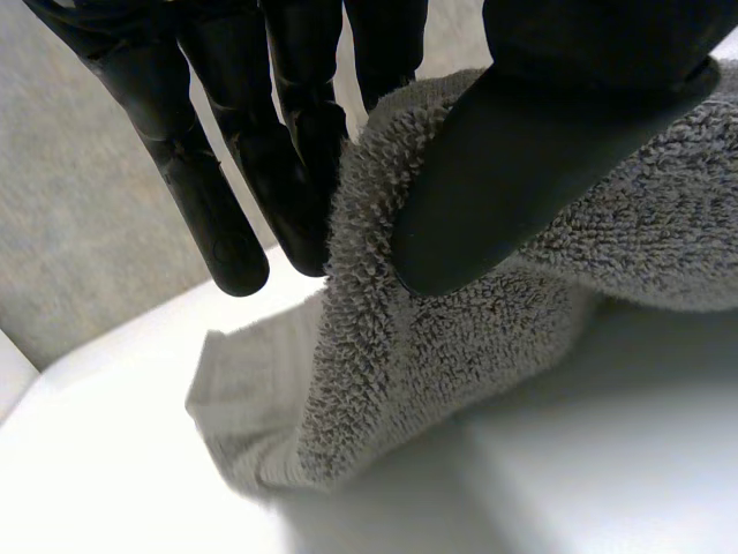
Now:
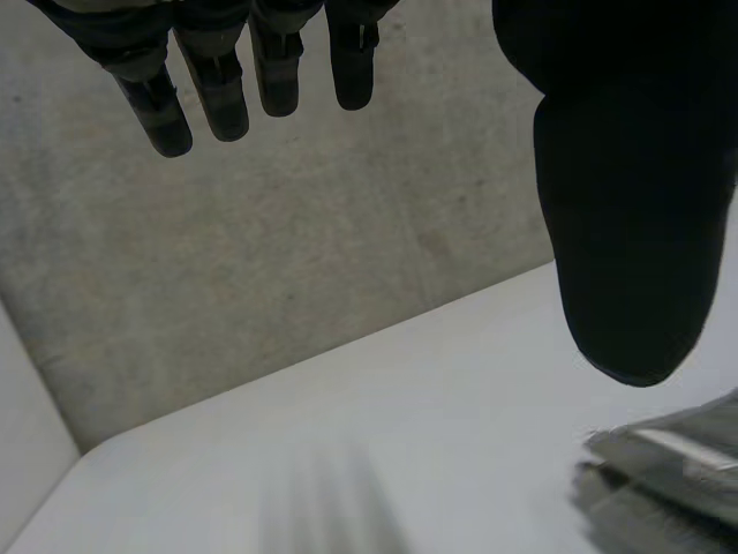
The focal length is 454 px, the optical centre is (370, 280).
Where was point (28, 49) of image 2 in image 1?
out of view
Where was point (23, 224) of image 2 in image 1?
out of view
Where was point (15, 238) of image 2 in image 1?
out of view
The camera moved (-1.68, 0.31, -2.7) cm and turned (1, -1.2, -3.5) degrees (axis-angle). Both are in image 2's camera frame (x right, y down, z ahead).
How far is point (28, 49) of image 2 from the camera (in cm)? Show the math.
Same point in image 1: out of view, so can't triangulate
Estimated depth ≈ 56.6 cm
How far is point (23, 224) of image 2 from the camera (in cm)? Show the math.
Same point in image 1: out of view, so can't triangulate
Estimated depth ≈ 61.7 cm
